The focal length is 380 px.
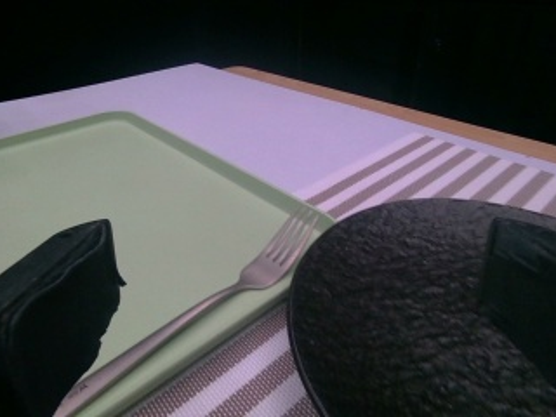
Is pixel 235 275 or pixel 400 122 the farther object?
pixel 400 122

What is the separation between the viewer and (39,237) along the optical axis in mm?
269

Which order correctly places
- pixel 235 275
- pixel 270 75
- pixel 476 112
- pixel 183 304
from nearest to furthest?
pixel 183 304, pixel 235 275, pixel 270 75, pixel 476 112

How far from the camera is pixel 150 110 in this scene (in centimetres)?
51.4

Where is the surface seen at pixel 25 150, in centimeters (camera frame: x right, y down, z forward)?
(-28.2, -6.5, 40.6)

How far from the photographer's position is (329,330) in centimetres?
17.9

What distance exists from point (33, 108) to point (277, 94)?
1.157ft

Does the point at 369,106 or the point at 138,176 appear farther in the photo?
the point at 369,106

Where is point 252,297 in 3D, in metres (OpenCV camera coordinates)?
(-0.015, 0.052, 0.219)

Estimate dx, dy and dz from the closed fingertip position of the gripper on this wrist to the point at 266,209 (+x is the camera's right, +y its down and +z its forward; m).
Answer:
(-0.014, -0.008, 0.186)

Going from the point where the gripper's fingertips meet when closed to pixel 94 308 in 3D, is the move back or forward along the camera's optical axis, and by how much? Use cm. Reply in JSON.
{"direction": "back", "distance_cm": 3.8}

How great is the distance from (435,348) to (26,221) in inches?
11.63

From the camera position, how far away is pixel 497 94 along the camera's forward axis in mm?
1658

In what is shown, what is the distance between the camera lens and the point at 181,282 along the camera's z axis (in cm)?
23.0

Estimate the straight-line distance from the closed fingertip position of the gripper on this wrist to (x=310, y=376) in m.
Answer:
0.074

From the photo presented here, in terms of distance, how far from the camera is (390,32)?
1532mm

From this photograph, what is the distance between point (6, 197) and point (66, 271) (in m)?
0.321

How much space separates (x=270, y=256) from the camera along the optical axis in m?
0.249

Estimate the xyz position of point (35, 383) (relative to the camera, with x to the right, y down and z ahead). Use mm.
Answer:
(-39, 28, 59)

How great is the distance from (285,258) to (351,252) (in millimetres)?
44

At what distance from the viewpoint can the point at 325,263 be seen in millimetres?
216

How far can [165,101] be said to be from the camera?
54.2 cm

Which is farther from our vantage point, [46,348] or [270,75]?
[270,75]

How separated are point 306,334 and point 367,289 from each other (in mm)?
51

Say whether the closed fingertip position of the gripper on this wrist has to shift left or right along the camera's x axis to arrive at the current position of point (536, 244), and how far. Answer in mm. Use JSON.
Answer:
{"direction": "right", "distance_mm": 44}

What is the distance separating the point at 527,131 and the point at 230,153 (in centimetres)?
165.9

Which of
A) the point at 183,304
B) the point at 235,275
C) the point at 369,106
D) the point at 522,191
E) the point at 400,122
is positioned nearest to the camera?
the point at 183,304
